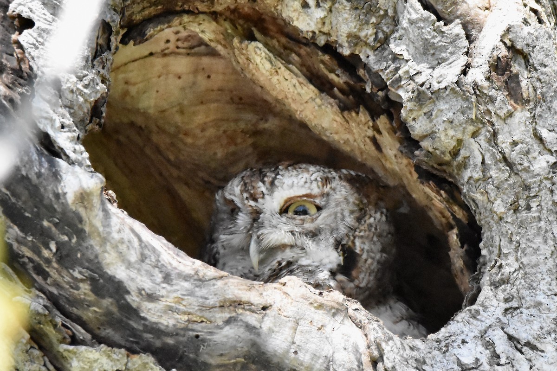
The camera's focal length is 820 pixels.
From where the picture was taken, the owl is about 31.1 cm away.
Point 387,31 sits 25.9 cm from the camera.
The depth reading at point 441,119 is 24.9 cm.
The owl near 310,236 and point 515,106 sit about 9.9 cm from each other.
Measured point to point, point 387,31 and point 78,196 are 10.9 cm apart.
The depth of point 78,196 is 22.2 cm.
